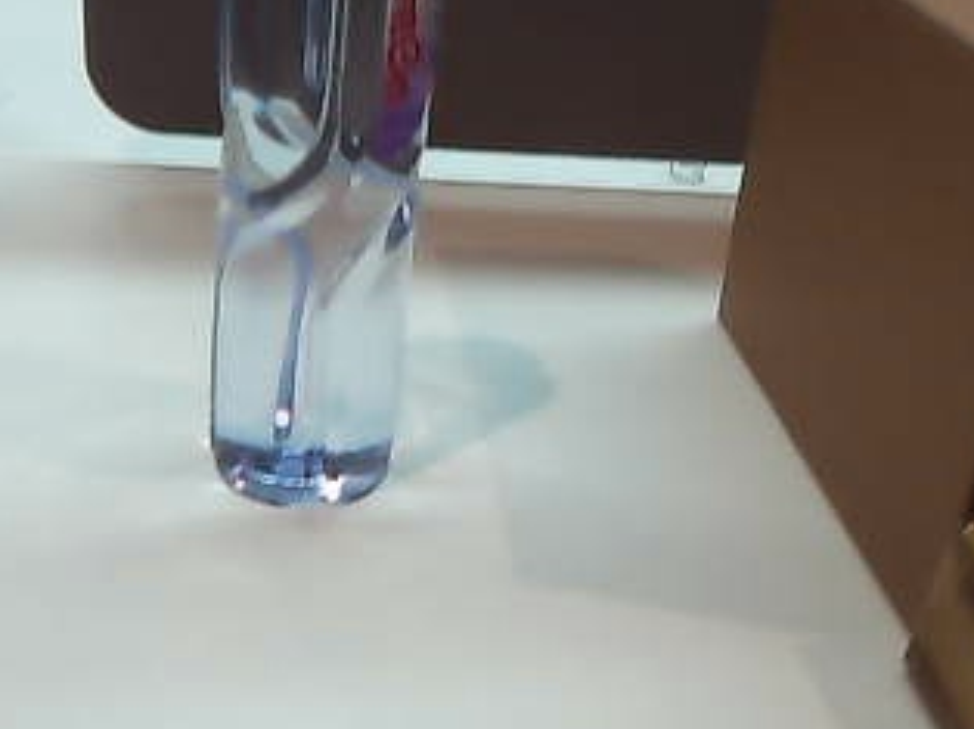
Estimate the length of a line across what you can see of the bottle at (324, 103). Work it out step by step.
Real size ≈ 6.1 cm
Endpoints: (221, 98), (429, 109)
Apparent size = √((429 - 221)² + (109 - 98)²) = 208 px
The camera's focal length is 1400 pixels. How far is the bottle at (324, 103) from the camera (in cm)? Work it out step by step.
Depth = focal length · real size / apparent size = 1400 · 6.1 / 208 = 41.1 cm
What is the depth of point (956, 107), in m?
0.42
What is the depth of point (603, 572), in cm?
46.4
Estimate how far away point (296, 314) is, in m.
0.44
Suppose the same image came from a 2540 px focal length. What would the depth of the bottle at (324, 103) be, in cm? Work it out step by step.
Depth = focal length · real size / apparent size = 2540 · 6.1 / 208 = 74.5 cm
